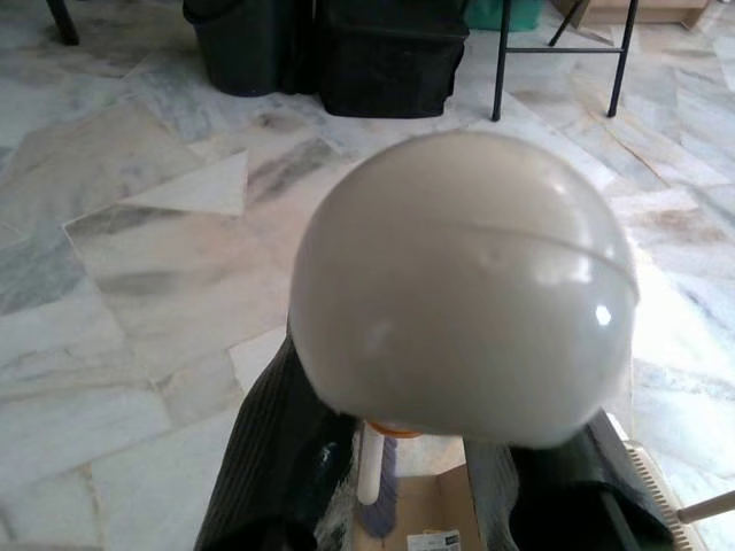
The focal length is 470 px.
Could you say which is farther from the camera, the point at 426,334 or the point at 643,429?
the point at 643,429

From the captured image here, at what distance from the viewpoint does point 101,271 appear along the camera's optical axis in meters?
0.877

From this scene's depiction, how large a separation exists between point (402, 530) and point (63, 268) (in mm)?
761

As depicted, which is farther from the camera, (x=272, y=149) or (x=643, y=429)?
(x=272, y=149)

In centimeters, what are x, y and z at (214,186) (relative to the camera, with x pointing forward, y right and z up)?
(103.6, -35.1, 19.7)

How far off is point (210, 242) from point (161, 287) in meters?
0.134

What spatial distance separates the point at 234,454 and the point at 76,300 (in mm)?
933

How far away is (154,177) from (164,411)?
53.8 cm

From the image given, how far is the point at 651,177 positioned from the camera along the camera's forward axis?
4.283ft

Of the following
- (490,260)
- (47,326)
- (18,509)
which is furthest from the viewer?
(47,326)

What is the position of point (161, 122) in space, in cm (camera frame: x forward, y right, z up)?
(113.5, -51.5, 37.4)

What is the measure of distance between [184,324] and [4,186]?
51.1cm

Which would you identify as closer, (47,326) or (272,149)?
(47,326)

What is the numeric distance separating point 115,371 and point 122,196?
0.397 meters

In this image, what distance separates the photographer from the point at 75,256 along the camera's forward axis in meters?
0.886

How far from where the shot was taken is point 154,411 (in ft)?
2.459

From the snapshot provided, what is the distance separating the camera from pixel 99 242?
2.987 feet

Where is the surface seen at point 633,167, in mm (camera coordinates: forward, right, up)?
(1319, 744, 307)

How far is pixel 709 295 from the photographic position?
106.8cm

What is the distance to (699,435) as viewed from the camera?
0.856 meters

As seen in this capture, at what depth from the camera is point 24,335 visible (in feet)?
2.610

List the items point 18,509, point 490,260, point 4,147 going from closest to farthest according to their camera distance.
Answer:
1. point 490,260
2. point 18,509
3. point 4,147

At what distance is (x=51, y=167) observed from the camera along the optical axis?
39.38 inches
